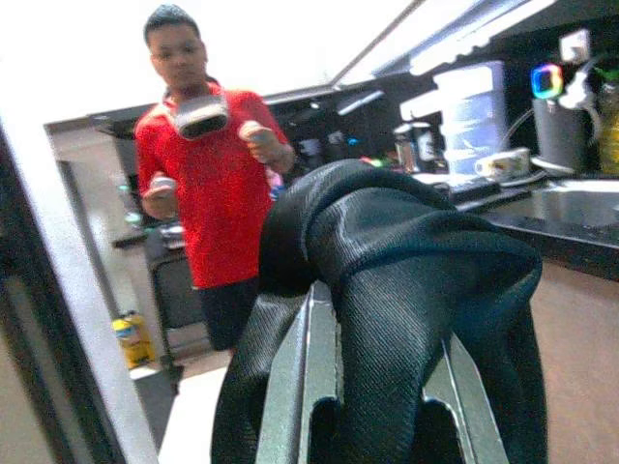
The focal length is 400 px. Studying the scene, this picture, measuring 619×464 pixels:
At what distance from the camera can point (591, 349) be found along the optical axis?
0.62 metres

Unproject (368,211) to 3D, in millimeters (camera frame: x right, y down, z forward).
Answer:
(14, -5, 104)

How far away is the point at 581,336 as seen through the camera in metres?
0.64

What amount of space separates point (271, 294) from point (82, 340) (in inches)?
36.48

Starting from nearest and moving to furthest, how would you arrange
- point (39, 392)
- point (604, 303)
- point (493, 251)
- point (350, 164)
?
point (493, 251)
point (350, 164)
point (604, 303)
point (39, 392)

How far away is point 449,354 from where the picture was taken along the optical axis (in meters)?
0.07

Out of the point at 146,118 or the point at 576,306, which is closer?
the point at 576,306

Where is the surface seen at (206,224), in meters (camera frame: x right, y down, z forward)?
(-0.307, -0.020, 1.109)

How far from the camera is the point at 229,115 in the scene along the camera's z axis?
42.18 inches

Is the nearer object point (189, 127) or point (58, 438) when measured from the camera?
point (58, 438)

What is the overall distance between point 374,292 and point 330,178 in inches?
1.90

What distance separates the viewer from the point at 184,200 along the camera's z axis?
3.628 feet

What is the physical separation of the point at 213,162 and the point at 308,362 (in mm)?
1071

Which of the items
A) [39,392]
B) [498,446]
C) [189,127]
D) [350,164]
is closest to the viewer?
[498,446]

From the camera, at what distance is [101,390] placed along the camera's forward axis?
0.89 metres

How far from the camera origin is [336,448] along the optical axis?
6.8cm

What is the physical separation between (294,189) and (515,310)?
0.229 ft

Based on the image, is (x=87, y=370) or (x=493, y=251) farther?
(x=87, y=370)

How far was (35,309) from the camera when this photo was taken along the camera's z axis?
79.1 centimetres

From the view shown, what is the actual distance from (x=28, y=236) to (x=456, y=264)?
3.065ft

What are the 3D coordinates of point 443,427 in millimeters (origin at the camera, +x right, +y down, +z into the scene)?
(21, 33, 65)

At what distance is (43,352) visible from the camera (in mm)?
793
